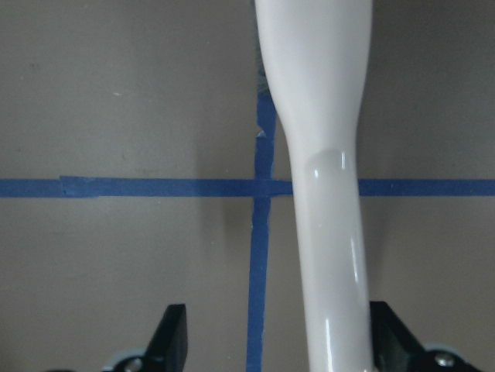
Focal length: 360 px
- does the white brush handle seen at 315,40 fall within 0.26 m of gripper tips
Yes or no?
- Yes
